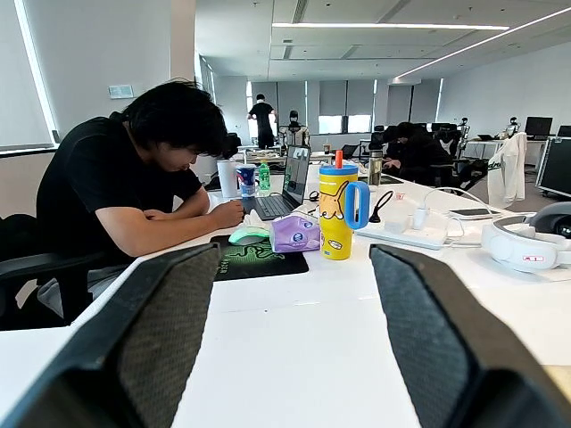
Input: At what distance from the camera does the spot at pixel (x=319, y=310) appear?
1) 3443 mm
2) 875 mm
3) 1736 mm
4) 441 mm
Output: 4)
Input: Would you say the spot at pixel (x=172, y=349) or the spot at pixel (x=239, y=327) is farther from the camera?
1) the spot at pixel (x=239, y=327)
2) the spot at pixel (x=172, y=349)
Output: 1)
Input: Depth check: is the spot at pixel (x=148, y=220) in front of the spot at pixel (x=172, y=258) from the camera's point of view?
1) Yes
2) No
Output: 2)
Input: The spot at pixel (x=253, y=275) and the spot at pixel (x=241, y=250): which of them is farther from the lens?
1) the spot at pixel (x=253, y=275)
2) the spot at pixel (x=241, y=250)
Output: 2)
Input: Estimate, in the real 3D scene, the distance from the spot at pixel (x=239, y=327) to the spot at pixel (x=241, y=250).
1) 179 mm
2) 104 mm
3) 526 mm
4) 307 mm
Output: 4)
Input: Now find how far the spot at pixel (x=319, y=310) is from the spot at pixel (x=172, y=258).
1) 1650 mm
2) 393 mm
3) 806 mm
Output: 2)
